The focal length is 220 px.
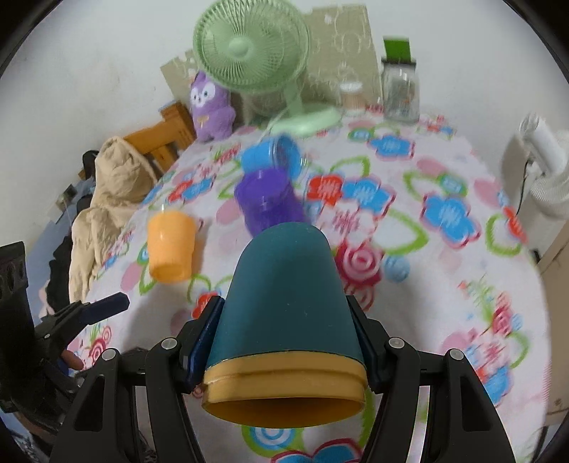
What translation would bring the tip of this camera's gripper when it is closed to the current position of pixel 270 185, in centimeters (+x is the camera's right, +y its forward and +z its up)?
(-1.2, 5.7, 8.7)

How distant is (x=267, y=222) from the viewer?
0.641ft

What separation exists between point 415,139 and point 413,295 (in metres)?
0.301

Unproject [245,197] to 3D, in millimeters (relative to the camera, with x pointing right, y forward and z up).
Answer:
(-32, 188, 40)

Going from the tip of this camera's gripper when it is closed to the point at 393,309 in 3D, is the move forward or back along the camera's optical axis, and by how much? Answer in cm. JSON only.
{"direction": "forward", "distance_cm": 3.7}

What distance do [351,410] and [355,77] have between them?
1.981ft

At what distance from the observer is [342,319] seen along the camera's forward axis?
3.05 inches

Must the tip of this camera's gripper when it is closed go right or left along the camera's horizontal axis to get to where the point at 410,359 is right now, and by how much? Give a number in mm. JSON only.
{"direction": "right", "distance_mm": 45}

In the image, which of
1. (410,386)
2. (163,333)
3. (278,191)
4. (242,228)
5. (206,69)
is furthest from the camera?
(206,69)

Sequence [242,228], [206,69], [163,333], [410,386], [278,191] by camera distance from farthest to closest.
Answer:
[206,69]
[242,228]
[163,333]
[278,191]
[410,386]

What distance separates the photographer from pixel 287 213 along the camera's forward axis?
19.6 centimetres

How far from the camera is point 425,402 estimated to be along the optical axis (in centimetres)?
10.9

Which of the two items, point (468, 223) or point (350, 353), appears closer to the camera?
point (350, 353)

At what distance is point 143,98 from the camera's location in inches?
20.39

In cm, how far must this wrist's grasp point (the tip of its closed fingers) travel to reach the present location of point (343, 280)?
9.0

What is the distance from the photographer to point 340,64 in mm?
386

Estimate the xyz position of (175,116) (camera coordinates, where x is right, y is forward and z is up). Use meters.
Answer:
(-0.334, 0.535, 0.394)

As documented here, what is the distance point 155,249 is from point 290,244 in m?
0.194

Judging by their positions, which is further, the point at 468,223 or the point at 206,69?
the point at 206,69

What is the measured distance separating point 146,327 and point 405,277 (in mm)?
300

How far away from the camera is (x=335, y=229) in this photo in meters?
0.238

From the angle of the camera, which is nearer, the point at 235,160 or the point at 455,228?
the point at 455,228

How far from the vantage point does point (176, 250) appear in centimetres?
22.8

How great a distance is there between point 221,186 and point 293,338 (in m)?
0.349

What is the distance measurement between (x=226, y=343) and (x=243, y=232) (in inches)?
8.49

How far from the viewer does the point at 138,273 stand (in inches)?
11.43

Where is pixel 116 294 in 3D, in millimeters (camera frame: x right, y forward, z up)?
(-161, 163, -49)
